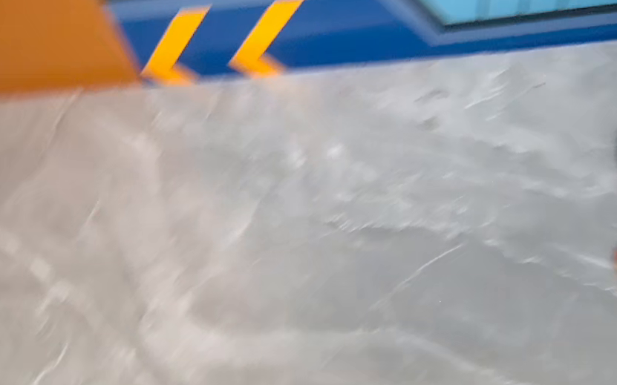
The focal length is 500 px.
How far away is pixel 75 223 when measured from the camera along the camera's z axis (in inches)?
16.66

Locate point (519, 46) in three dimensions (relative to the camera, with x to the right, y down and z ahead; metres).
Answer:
(0.202, -0.129, 0.467)

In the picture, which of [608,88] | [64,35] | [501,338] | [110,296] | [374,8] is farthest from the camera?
[64,35]

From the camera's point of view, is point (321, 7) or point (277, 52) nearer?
point (321, 7)

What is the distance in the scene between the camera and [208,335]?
0.34 m

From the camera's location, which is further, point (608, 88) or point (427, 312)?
point (608, 88)

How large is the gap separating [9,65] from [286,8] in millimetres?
261

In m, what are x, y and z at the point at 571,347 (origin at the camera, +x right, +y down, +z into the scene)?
(0.164, 0.090, 0.282)

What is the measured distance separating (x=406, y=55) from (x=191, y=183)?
9.21 inches

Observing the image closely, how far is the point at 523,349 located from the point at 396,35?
0.992 feet

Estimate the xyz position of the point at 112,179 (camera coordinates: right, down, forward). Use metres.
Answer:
(-0.156, -0.007, 0.446)

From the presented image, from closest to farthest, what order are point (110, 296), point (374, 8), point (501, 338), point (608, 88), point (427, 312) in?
point (501, 338), point (427, 312), point (110, 296), point (608, 88), point (374, 8)

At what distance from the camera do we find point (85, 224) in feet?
1.38

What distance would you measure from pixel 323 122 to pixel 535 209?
0.19m

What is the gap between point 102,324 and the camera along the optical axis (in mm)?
362

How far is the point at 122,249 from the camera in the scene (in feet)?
1.31

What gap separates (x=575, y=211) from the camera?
13.40 inches

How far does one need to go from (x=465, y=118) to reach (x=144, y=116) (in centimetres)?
28.4

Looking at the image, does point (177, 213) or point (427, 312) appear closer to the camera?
point (427, 312)

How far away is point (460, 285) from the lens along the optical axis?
323 millimetres

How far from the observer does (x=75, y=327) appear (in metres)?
0.36

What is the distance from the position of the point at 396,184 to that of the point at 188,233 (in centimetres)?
16.2

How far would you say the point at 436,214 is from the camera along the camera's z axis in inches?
14.28
